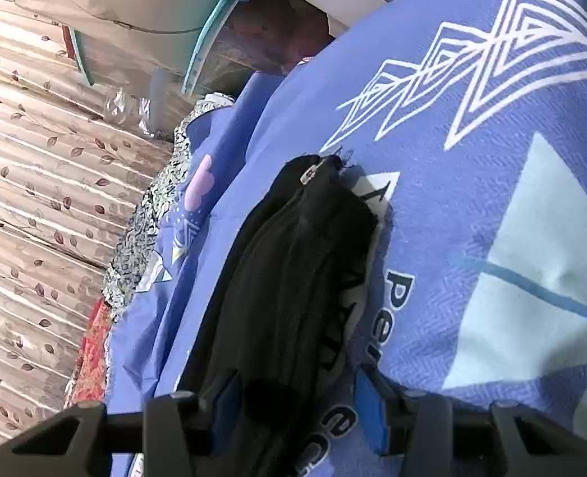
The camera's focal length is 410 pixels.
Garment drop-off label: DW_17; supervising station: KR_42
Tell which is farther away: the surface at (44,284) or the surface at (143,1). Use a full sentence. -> Depth comparison of the surface at (44,284) and the surface at (143,1): the farther is the surface at (44,284).
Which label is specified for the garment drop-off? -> The garment drop-off label is DW_17.
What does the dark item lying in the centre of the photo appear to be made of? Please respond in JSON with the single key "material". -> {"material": "fabric"}
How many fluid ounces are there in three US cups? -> There are 24 US fluid ounces in three US cups.
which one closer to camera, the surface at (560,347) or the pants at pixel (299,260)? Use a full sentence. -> Out of the surface at (560,347) and the pants at pixel (299,260), closest to the camera is the surface at (560,347).
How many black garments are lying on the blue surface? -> One black garment.
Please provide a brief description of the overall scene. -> A folded black garment lies on a blue cover printed with white patterns and lettering. A beige curtain with a leaf-like pattern hangs in the background, near some transparent items with teal edging. Dark parts of a gripper are visible along the bottom edge of the photo.
